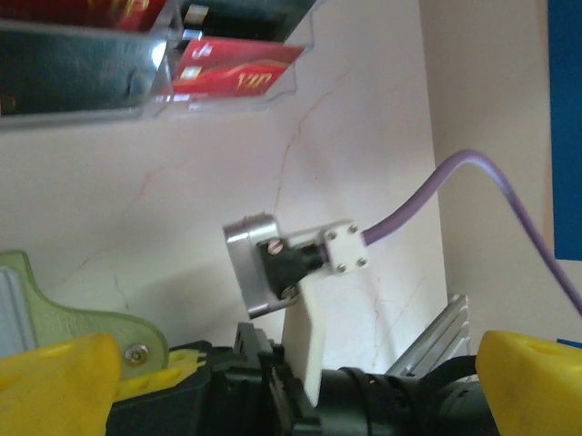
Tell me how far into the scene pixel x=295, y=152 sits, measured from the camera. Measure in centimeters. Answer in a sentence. The estimated depth of pixel x=295, y=152 from the camera is 29.9 cm.
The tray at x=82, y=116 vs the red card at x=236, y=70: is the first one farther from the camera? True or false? false
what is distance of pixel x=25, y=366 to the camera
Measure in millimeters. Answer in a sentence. Relative to the camera, pixel x=25, y=366 sits at a depth of 73 mm.
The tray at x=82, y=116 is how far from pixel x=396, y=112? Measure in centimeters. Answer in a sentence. The tray at x=82, y=116 lies at a distance from pixel x=396, y=112 of about 34.1 cm.
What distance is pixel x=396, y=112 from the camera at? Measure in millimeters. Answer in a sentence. In camera coordinates, pixel x=396, y=112 has a depth of 421 mm.
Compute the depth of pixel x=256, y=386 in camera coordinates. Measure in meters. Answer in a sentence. Looking through the camera, pixel x=256, y=386 is about 0.143 m away.
